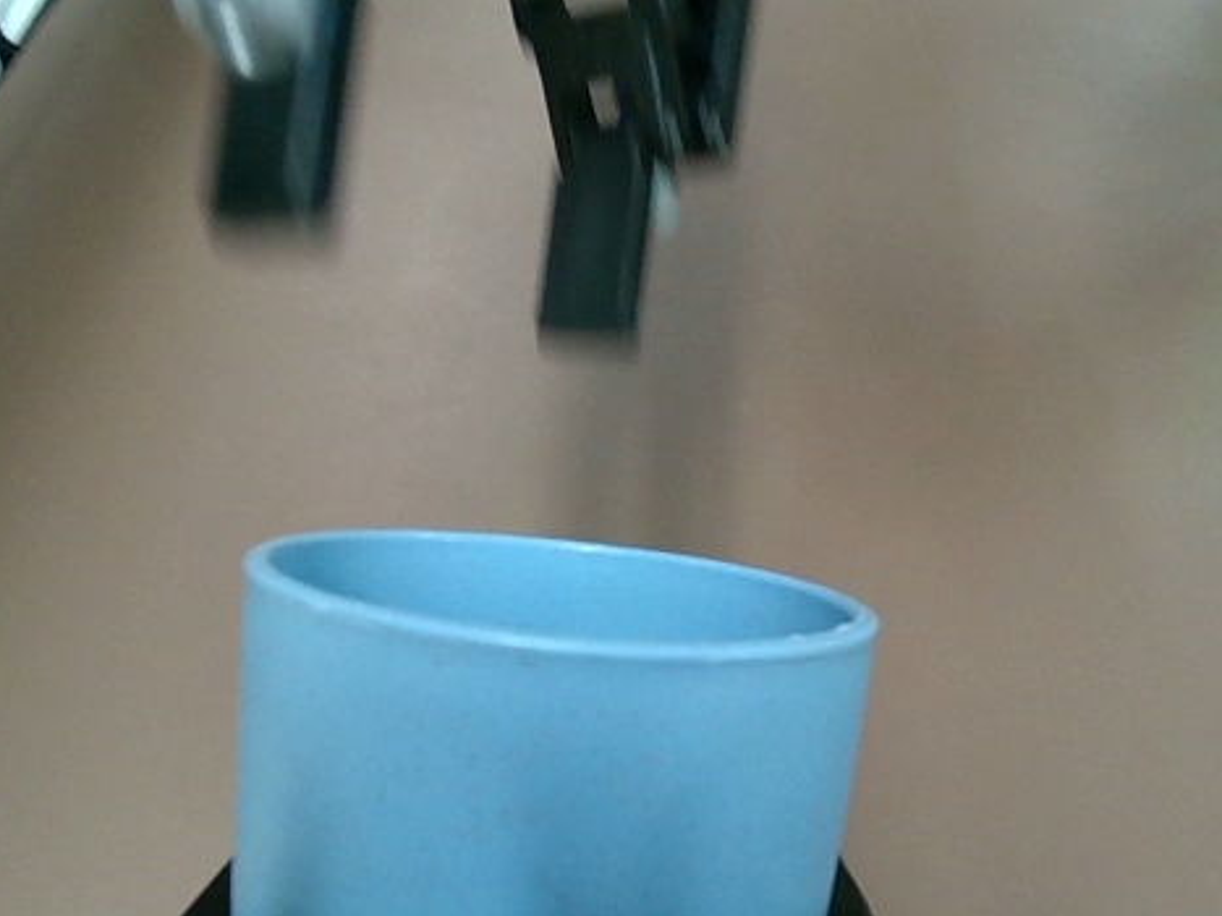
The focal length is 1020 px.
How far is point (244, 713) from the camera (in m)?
0.111
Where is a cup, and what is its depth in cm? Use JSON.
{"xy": [548, 778], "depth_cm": 9.5}
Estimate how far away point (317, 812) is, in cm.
10.2
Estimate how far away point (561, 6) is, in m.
0.264
